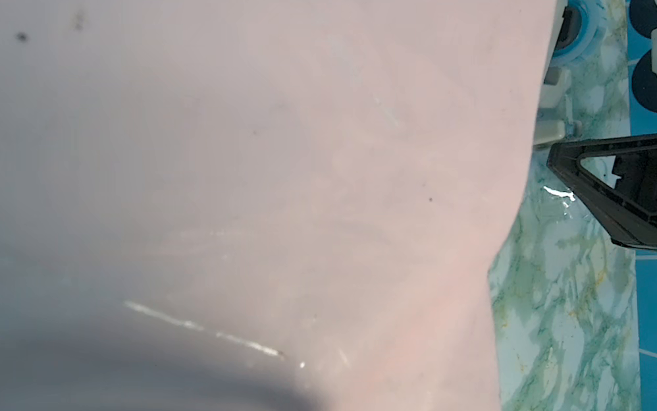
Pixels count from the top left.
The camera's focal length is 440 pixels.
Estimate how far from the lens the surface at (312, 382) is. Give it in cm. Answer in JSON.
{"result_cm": 9.3}

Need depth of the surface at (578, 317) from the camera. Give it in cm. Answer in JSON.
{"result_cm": 39.6}

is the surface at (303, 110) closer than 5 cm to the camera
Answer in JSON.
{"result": false}

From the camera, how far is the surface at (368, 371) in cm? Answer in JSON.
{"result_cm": 10.3}

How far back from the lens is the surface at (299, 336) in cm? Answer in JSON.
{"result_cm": 9.0}

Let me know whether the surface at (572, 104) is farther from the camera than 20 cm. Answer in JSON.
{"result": true}

